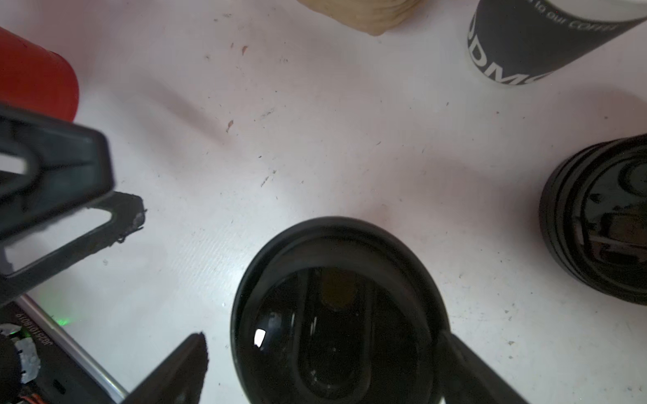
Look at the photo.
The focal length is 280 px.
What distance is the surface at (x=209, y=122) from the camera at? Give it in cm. 24.7
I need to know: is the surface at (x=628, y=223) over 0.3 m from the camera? no
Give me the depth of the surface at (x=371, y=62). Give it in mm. 227
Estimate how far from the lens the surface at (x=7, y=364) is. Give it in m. 0.242
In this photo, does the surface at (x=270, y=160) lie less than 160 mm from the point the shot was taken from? no
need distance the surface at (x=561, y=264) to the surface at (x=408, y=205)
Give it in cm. 10.1
